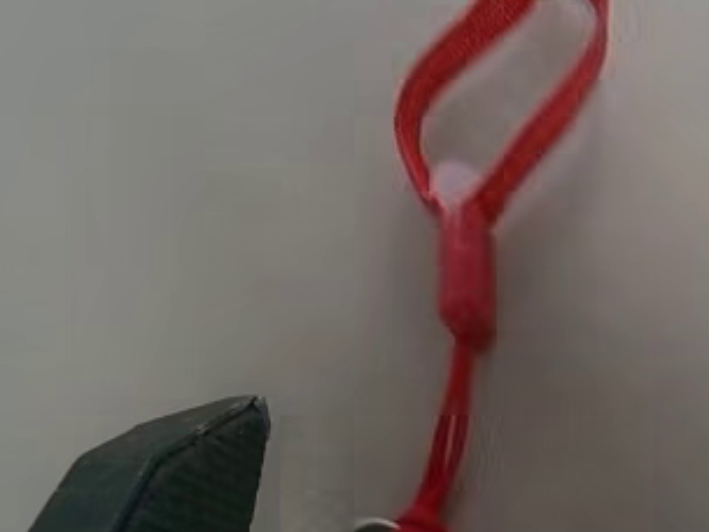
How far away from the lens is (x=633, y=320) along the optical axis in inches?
4.17

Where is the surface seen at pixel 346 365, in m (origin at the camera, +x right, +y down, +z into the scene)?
(-0.001, 0.012, 0.112)

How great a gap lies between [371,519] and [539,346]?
28 mm

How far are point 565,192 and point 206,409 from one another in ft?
0.168

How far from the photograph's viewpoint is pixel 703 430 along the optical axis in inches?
3.87

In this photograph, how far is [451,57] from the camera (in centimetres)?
11.9

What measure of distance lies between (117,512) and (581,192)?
0.069 meters

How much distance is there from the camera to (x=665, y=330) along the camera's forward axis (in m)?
0.105

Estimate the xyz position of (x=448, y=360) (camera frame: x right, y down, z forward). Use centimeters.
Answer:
(1.1, 1.1, 10.9)

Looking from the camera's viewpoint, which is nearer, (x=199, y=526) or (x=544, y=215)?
(x=199, y=526)

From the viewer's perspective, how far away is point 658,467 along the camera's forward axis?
0.098 metres

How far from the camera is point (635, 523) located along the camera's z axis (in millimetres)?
95

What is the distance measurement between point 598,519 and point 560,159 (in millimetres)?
46

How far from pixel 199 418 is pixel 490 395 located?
0.109ft

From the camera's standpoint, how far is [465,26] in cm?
12.0

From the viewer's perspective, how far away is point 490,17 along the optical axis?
4.72 inches

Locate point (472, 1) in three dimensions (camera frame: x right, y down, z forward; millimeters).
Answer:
(16, -34, 124)

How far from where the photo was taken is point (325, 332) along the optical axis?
0.115 m
